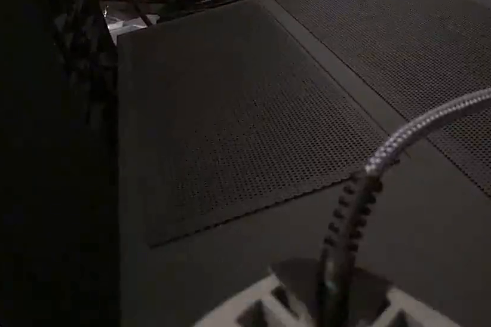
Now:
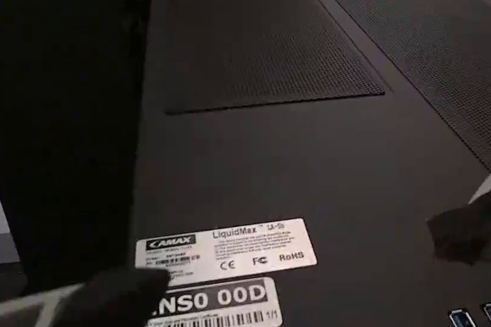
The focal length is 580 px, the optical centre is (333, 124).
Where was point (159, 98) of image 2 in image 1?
[139, 227]
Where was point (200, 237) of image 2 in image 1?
out of view
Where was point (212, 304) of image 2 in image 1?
out of view
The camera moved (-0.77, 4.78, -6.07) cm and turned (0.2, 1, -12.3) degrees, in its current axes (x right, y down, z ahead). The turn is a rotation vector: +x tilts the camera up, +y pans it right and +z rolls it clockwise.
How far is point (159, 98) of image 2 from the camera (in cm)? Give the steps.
Same point in image 1: (139, 227)
Lens distortion: small
Corrected for the turn = (139, 227) rotated by (-0.2, -1, 12.3) degrees = (110, 185)
Disparity in y = 185 − 98 = 87 px
Pixels from centre = 185 − 124 = 61 px
Depth = (focal length × move down − pixels from centre × move ahead) ÷ disparity = (580 × 4.78 − 61 × (-6.07)) ÷ 87 = (2772.4 − (-370.27)) ÷ 87 = 3142.67 ÷ 87 = 36.1 cm
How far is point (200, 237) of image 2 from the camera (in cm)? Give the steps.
Same point in image 1: out of view, so can't triangulate
Depth ≈ 24.1 cm
